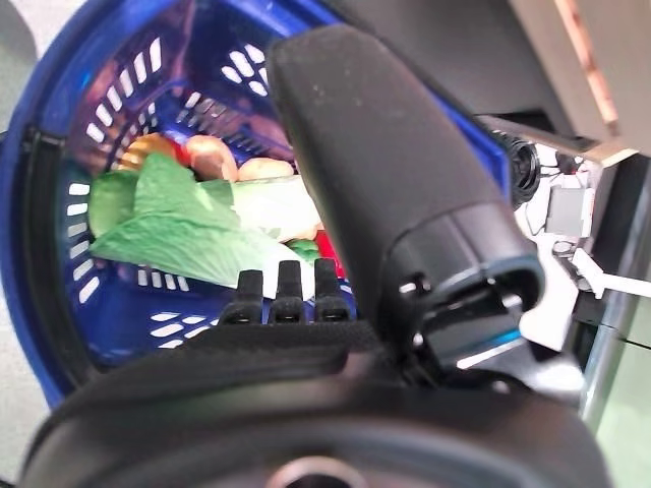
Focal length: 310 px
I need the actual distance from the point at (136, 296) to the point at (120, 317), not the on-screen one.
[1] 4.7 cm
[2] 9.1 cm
1
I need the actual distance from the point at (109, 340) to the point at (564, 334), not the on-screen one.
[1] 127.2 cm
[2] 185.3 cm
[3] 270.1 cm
1
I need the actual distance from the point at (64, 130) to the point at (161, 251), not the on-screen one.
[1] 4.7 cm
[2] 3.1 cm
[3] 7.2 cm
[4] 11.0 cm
4
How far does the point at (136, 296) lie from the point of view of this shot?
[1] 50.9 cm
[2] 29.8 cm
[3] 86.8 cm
2
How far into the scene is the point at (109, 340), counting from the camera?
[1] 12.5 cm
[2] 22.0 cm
2
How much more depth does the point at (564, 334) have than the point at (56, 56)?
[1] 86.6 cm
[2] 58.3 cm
1
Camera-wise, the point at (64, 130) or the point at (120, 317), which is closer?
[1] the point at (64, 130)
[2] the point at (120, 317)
1
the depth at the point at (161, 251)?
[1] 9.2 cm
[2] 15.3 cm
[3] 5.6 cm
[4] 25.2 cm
4
